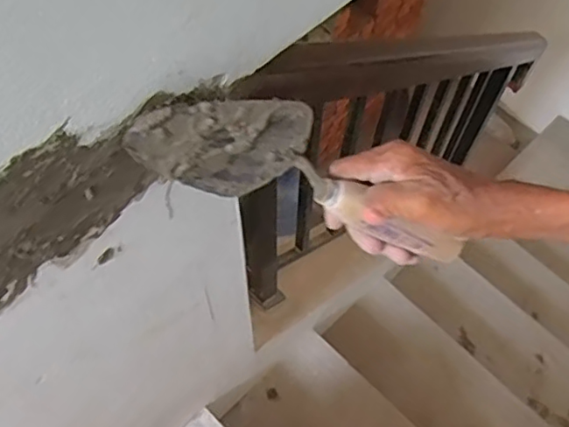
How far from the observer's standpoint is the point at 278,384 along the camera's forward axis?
46.00 inches

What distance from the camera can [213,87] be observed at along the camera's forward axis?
397 mm

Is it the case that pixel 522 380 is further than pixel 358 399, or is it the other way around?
pixel 522 380

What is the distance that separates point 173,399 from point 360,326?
2.080 ft

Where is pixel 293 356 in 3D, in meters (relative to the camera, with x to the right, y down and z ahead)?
(0.018, 0.284, 1.187)

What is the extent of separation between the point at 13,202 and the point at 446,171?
277 mm

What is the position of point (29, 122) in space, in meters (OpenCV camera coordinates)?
(-0.129, -0.046, 0.301)

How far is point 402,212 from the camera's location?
411mm

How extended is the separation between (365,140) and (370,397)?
0.507 m

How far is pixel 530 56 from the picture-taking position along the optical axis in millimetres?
1296

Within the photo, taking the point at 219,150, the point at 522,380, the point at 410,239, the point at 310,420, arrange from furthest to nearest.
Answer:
1. the point at 522,380
2. the point at 310,420
3. the point at 410,239
4. the point at 219,150

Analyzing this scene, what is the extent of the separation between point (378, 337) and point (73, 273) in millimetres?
1049

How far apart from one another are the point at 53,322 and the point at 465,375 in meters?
1.113

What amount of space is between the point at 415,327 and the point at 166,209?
3.473ft

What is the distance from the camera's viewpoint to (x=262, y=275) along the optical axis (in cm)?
104.0

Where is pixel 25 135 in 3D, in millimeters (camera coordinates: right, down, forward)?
(-131, -40, 303)

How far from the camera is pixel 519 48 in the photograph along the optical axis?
49.66 inches

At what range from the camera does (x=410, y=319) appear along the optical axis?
1.405 metres

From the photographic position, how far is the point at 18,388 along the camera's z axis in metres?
0.465

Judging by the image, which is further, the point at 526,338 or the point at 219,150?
the point at 526,338

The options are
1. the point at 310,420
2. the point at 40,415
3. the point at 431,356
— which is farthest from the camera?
the point at 431,356

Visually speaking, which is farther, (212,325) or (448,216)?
(212,325)

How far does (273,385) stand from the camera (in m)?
1.168
